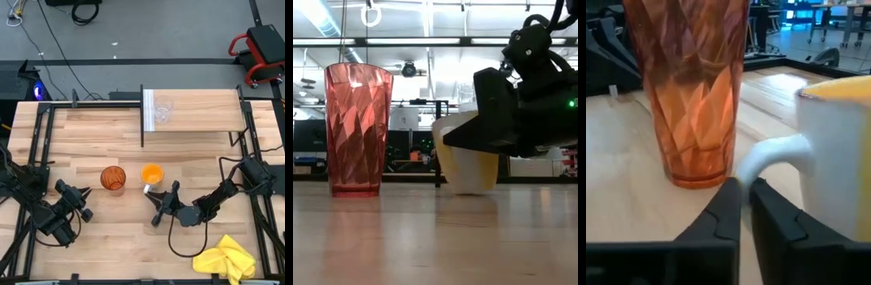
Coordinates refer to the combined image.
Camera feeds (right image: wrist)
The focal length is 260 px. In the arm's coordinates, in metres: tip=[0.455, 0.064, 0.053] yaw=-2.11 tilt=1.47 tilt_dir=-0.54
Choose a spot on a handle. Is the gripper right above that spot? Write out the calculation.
Handle: at (770, 158)
Spot straight below the gripper: (749, 187)
Offset right in the image ≈ 0.009 m
Offset up in the image ≈ -0.001 m
Image right, in the arm's axes = (cos(yaw), sin(yaw)) = (cos(-2.11), sin(-2.11)) = (-0.513, -0.858)
Image up, in the arm's axes = (-sin(yaw), cos(yaw)) = (0.858, -0.513)
Move = offset right × image right + offset up × image up = 0.009 × (-0.513, -0.858) + (-0.001) × (0.858, -0.513) = (-0.005, -0.007) m
Target = tip + move = (0.455, 0.064) + (-0.005, -0.007) = (0.450, 0.057) m
Length of the move = √((-0.005)² + (-0.007)²) = 0.009 m
Lined up (within 0.02 m)? 0.009 < 0.02, so yes
